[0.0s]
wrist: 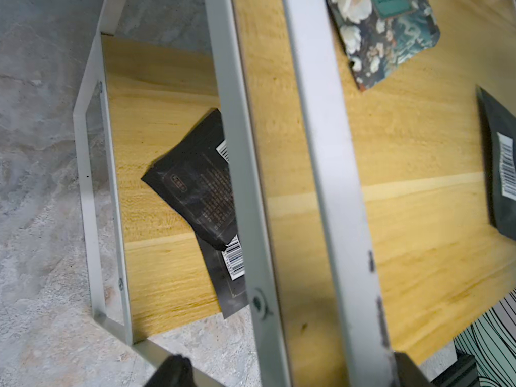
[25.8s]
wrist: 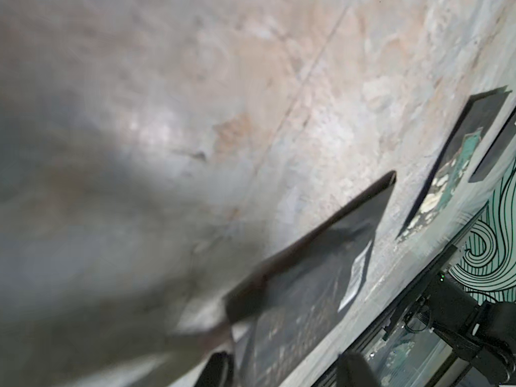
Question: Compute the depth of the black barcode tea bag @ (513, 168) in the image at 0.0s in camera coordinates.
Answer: The camera is separated from the black barcode tea bag @ (513, 168) in the image at 0.0s by 19.7 cm.

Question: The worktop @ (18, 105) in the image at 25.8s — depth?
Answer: Seen from the camera, the worktop @ (18, 105) in the image at 25.8s lies at a depth of 3.7 cm.

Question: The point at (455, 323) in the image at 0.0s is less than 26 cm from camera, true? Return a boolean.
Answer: True

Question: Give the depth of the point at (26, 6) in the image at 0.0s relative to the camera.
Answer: The point at (26, 6) in the image at 0.0s has a depth from the camera of 37.1 cm.

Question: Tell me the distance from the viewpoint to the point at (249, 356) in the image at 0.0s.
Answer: Looking through the camera, the point at (249, 356) in the image at 0.0s is about 44.8 cm away.

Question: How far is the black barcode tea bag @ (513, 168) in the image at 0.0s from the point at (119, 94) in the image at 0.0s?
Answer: The vector from the black barcode tea bag @ (513, 168) in the image at 0.0s to the point at (119, 94) in the image at 0.0s has a length of 26.5 cm.

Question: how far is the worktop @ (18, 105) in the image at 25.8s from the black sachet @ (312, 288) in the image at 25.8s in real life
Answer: The black sachet @ (312, 288) in the image at 25.8s and the worktop @ (18, 105) in the image at 25.8s sit about 9.7 cm from each other.

